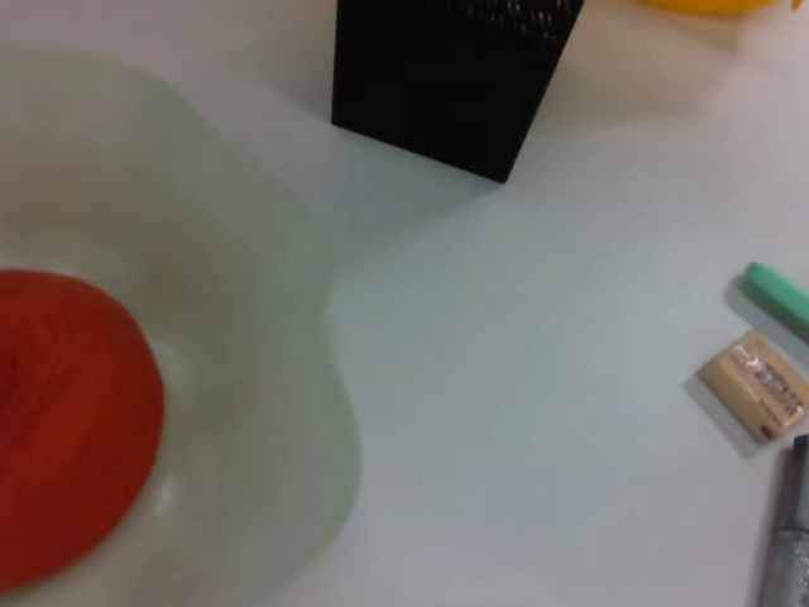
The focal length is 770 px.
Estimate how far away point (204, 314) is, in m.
0.245
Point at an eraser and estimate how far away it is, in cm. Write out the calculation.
Pixel: (757, 386)
Edges: (731, 412), (788, 360)
Size in pixels = √((788 − 731)² + (412 − 360)²) = 77 px
True size ≈ 2.6 cm
Distance = focal length × true size / size in pixels = 770 × 2.6 / 77 = 26.0 cm
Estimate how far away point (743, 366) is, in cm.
26.2
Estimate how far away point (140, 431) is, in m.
0.213
